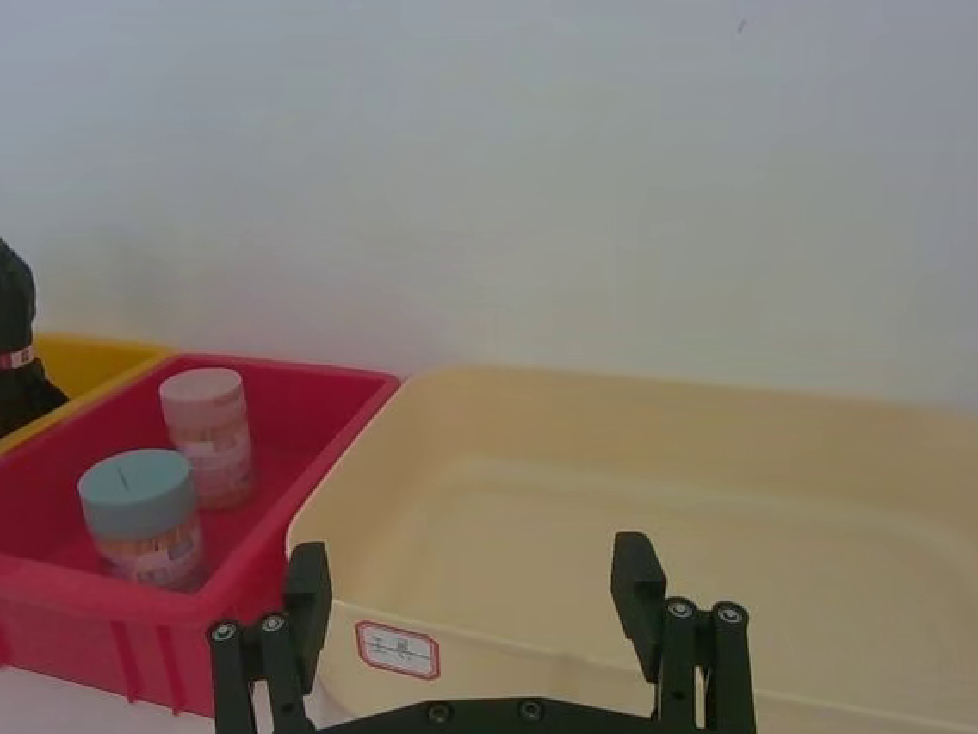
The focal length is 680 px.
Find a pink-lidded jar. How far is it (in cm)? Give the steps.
Pixel: (205, 414)
Endpoints: (198, 369), (218, 507)
Size in the image = √((218 − 198)² + (507 − 369)²) = 139 px
Actual size ≈ 8.7 cm
Depth = focal length × actual size / size in the image = 680 × 8.7 / 139 = 42.6 cm
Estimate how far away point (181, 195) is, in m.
0.47
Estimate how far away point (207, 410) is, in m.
0.40
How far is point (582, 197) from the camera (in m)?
0.40
